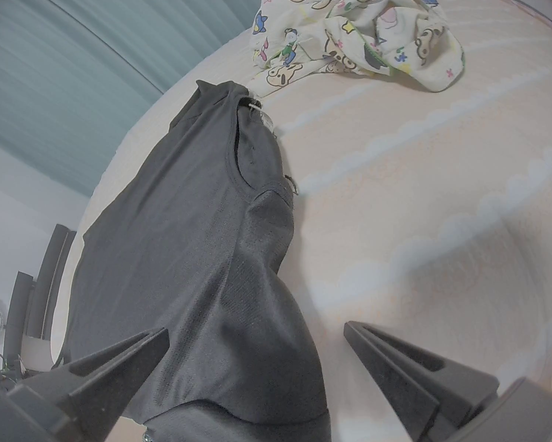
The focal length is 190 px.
Input: Is point column 100, row 291 set back farther from the camera than point column 144, row 279? Reply YES or NO.
Output: YES.
Input: Is point column 106, row 292 set back farther from the camera than point column 344, row 397? Reply YES or NO.
Output: YES.
Input: Is point column 280, row 70 set back farther from the camera than point column 192, row 128? Reply YES or NO.
Output: NO.
Input: Distance, point column 344, row 397 to point column 280, row 70? Round it.
Output: 0.32 metres.
